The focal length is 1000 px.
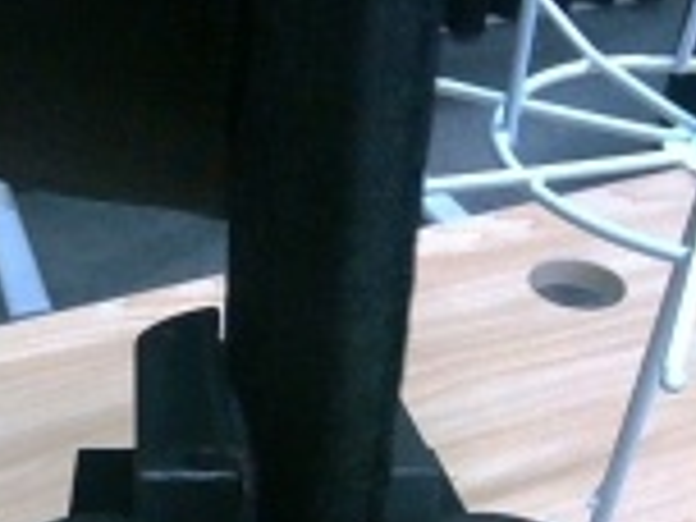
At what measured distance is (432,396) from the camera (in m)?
0.48

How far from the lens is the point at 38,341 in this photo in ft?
1.62

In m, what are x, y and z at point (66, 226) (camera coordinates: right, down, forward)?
(-0.494, -0.062, 1.701)

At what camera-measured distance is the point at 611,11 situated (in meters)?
2.63

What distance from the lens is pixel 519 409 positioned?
475mm

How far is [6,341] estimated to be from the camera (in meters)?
0.49

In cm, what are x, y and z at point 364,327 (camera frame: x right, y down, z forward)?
(0.1, 0.4, 6.2)

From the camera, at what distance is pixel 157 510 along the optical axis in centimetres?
7.7

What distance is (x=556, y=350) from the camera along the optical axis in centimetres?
51.5

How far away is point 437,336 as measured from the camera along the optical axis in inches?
20.45

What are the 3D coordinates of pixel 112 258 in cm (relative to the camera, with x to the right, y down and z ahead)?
(-39.3, -0.5, 162.2)

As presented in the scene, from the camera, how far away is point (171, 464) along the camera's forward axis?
0.257 feet
